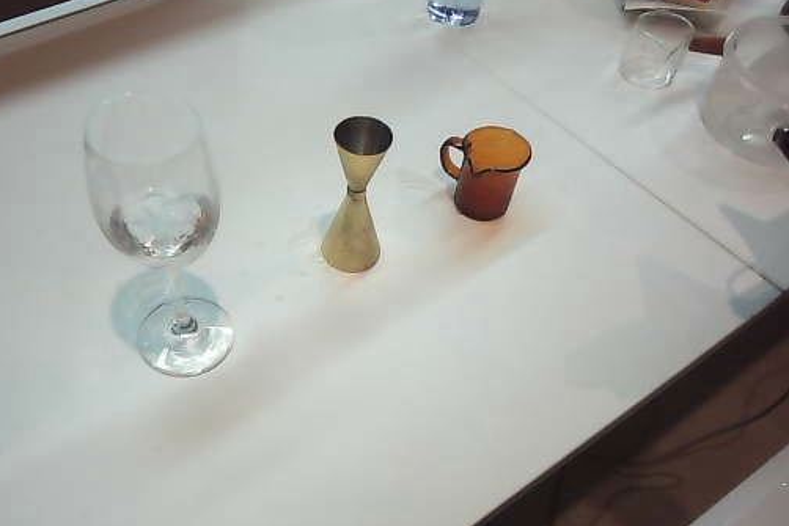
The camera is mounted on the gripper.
[request] Which side of the gold jigger, left or right in the camera view, faces away from the cup?
[reply] Left.
[request] If someone behind the camera can't find the gold jigger, should I say check to the right or left of the cup?
[reply] Left.
